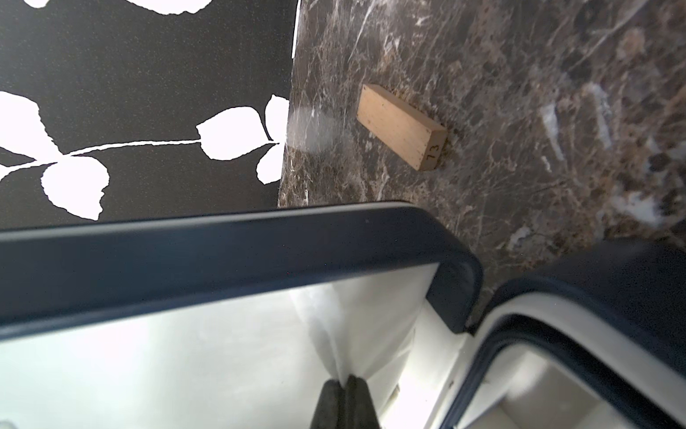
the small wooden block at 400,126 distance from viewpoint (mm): 187
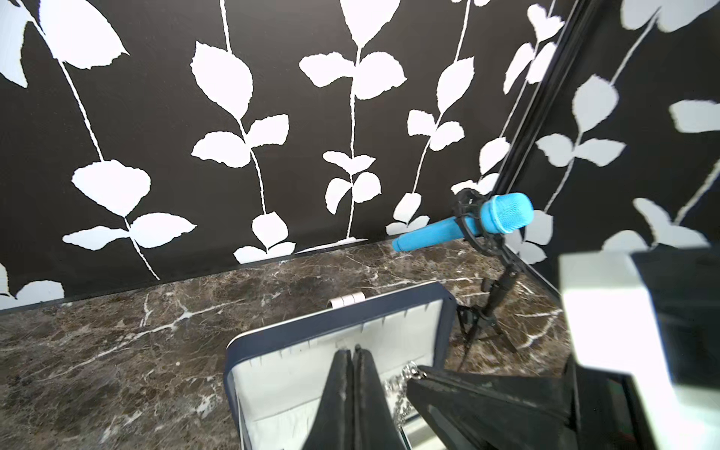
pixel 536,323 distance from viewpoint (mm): 518
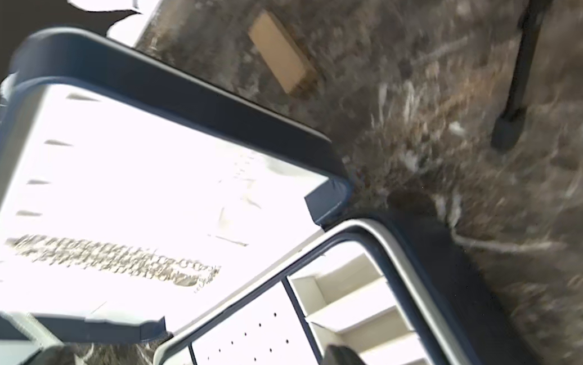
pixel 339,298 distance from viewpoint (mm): 220
